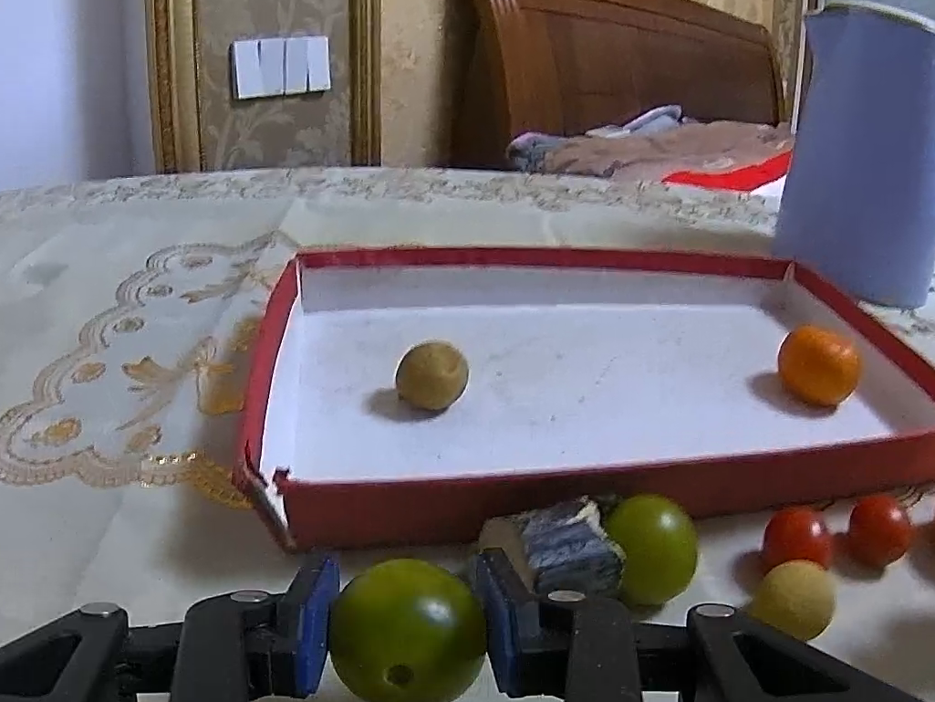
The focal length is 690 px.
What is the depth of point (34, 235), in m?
0.514
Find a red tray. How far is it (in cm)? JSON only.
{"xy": [732, 481], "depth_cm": 22.2}
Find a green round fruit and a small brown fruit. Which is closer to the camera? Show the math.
Green round fruit: at (410, 647), depth ~ 12.3 cm
Small brown fruit: at (432, 378), depth ~ 28.1 cm
Comparison: 12.3 < 28.1
Closer to the camera: green round fruit
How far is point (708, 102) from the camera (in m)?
1.790
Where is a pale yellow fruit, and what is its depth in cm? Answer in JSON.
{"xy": [793, 599], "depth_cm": 17.7}
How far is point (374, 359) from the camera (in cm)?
33.1
